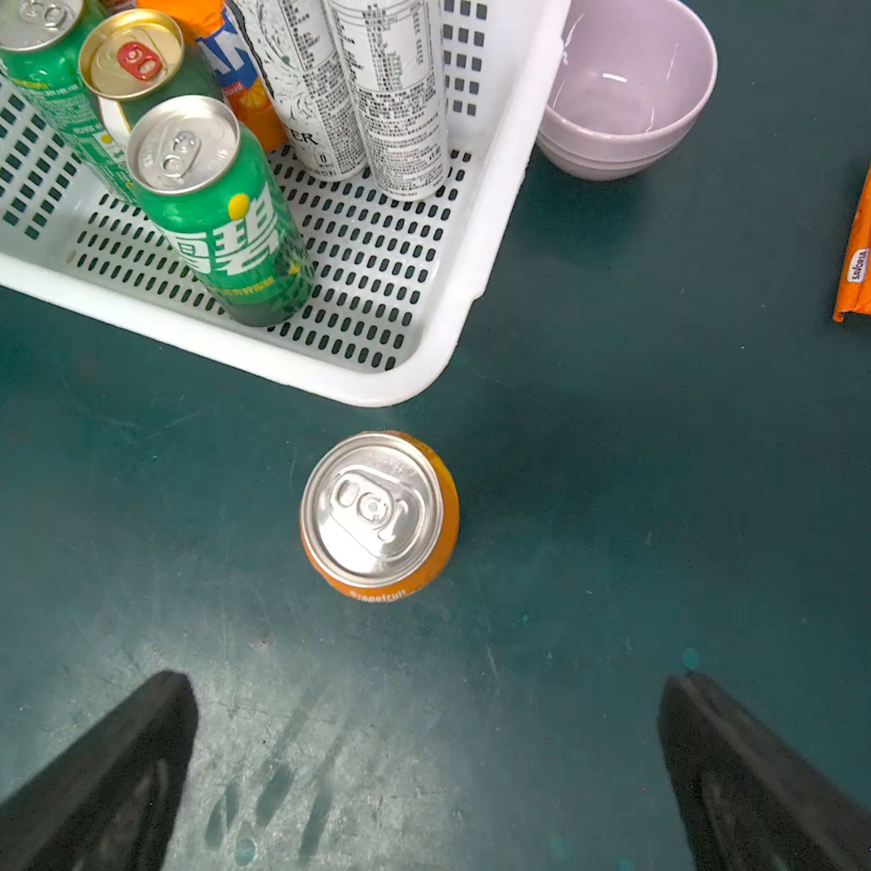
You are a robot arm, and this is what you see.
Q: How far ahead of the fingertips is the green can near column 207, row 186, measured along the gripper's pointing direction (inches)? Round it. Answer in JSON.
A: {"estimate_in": 7}
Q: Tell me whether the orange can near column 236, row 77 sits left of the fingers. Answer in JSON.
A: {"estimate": true}
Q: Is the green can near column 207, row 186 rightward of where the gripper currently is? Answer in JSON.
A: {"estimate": false}
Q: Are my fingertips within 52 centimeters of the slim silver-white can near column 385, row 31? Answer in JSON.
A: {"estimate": true}
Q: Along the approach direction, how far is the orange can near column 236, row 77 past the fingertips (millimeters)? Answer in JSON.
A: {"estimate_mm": 300}
